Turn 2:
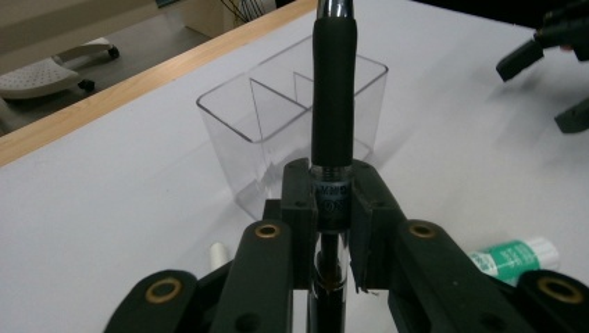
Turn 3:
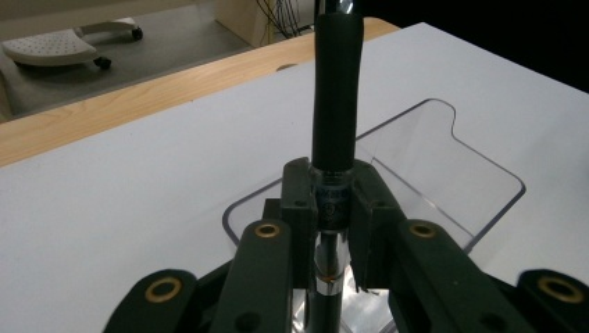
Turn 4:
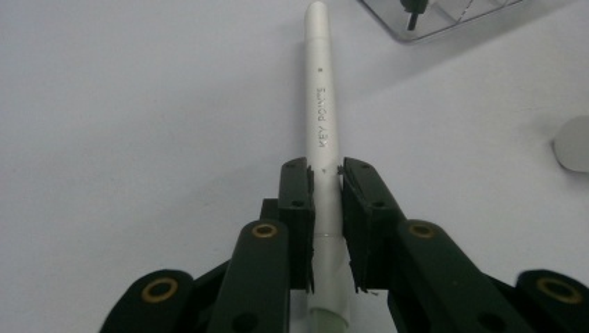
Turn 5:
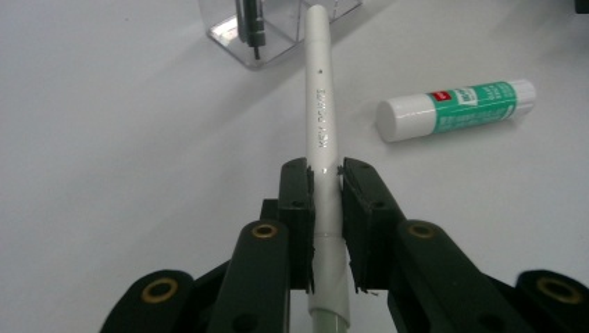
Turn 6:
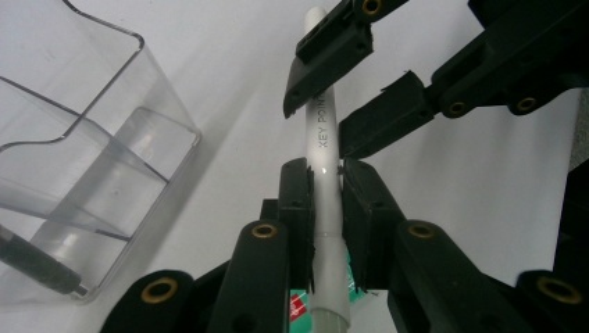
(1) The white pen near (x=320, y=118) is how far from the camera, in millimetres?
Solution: 110 millimeters
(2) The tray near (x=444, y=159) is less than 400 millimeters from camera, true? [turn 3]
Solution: yes
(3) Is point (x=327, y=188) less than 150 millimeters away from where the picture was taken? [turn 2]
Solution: yes
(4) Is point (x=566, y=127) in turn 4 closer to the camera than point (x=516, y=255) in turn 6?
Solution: yes
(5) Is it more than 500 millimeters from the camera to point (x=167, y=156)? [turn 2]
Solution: no
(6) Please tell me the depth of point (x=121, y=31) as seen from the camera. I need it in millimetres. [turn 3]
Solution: 1729 millimeters
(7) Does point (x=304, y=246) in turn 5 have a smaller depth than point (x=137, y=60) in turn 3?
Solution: yes
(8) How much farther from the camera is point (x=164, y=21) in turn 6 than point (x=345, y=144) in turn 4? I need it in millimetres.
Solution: 117 millimeters
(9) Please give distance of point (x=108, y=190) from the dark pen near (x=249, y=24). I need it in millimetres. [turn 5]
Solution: 129 millimeters
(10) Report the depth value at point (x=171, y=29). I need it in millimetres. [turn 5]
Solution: 228 millimeters
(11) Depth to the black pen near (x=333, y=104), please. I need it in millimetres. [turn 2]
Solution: 82 millimeters
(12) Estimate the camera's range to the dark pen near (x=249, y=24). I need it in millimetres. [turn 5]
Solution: 189 millimeters
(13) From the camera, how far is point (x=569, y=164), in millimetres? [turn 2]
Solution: 258 millimeters
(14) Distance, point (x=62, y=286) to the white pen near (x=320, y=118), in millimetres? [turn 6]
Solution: 161 millimeters
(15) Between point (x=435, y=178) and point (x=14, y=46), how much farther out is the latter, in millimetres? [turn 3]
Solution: 1173 millimeters
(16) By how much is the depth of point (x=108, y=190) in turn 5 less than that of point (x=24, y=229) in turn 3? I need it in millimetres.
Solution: 41 millimeters
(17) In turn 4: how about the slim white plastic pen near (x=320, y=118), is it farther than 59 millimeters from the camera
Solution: yes
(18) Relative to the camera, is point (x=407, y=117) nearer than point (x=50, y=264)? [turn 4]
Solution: no
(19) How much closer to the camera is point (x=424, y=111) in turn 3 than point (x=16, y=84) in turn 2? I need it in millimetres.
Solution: 1269 millimeters
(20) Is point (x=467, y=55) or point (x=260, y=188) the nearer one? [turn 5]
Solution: point (x=260, y=188)
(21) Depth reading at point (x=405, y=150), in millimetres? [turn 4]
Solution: 138 millimeters
